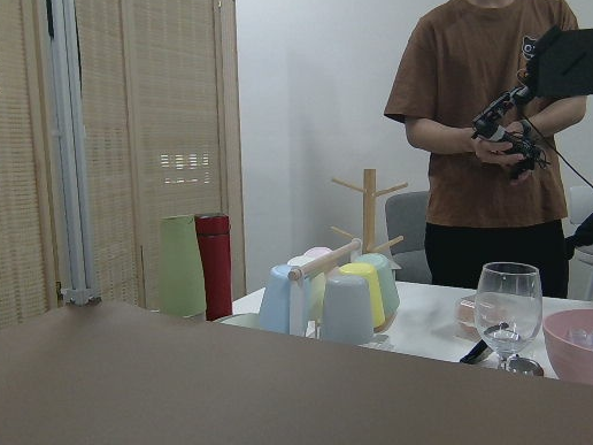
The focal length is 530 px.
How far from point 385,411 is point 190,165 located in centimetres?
147.7

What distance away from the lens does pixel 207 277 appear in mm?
865

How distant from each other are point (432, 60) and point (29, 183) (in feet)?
3.575

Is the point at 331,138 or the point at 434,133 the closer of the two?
the point at 434,133

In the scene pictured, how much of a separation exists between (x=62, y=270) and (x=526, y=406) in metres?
0.654

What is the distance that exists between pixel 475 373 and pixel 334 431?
18.8 cm

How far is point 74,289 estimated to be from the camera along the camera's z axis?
0.786m

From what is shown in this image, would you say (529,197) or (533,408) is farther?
(529,197)

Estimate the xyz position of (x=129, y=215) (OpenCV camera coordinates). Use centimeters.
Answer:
(-49.6, -2.0, 160.8)

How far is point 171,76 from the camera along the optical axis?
5.685 ft

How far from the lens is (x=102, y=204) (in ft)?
4.885

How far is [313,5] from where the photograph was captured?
257.3cm

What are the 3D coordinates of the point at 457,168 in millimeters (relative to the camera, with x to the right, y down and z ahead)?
(455, -152, 1500)

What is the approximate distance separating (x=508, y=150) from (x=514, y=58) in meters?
0.304

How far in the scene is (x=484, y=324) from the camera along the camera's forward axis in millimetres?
609

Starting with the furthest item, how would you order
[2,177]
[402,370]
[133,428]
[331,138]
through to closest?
1. [331,138]
2. [2,177]
3. [402,370]
4. [133,428]

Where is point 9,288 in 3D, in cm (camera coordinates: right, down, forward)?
(-63.8, 14.6, 120.6)

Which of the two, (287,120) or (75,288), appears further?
(287,120)

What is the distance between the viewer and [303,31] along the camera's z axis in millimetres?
2610

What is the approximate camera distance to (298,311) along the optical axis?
0.718m

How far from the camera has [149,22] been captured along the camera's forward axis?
164.6cm

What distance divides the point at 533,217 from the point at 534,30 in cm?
50.2

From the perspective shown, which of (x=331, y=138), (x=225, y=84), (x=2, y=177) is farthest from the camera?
(x=331, y=138)
